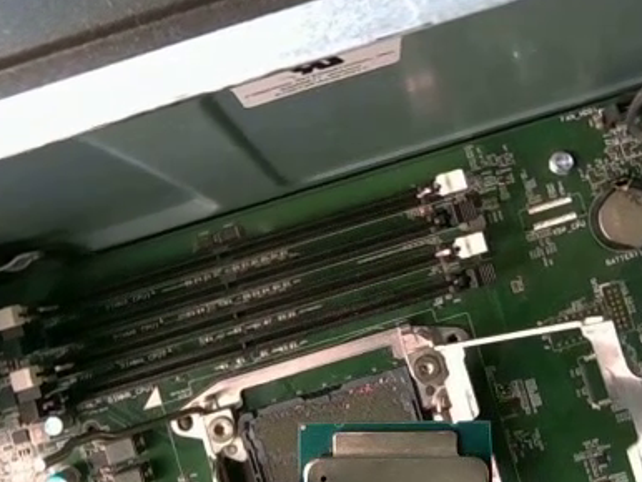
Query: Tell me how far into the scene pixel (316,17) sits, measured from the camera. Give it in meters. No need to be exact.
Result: Approximately 0.08 m.
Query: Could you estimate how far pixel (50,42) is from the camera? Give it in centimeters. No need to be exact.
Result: It's about 8 cm away.
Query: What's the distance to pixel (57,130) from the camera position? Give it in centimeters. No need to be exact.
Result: About 8 cm from the camera.
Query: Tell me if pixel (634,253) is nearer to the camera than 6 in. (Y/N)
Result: N
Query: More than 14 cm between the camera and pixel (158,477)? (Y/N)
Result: Y
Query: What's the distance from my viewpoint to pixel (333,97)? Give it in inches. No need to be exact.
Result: Depth: 5 in.
